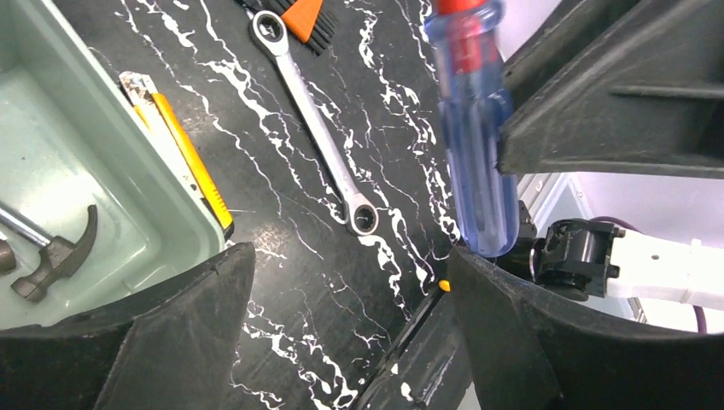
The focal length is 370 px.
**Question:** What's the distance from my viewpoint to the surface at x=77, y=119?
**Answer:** 22.5 cm.

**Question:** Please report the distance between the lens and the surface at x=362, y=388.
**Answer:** 37.7 cm.

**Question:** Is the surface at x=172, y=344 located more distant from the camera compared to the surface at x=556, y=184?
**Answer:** No.

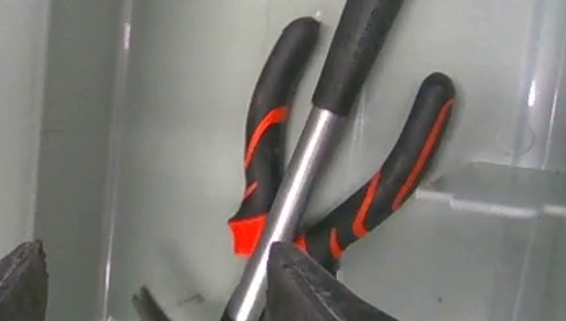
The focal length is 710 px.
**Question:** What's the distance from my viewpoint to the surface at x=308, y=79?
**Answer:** 28.7 cm.

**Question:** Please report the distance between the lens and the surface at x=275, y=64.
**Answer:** 27.6 cm.

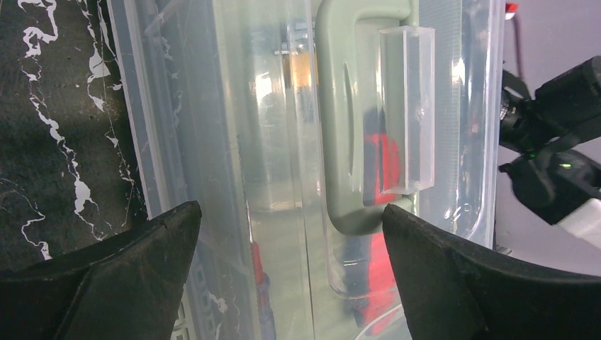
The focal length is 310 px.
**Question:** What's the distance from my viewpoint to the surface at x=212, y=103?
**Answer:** 12.7 cm.

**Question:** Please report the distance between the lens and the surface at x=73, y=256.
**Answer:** 8.1 cm.

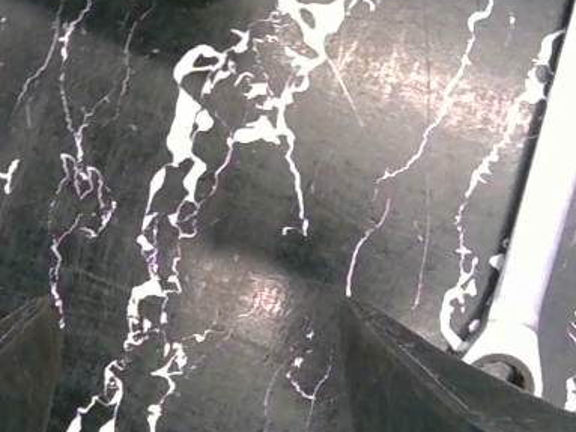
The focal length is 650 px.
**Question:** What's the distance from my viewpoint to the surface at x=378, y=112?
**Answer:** 27.4 cm.

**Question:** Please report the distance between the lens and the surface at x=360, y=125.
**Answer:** 27.4 cm.

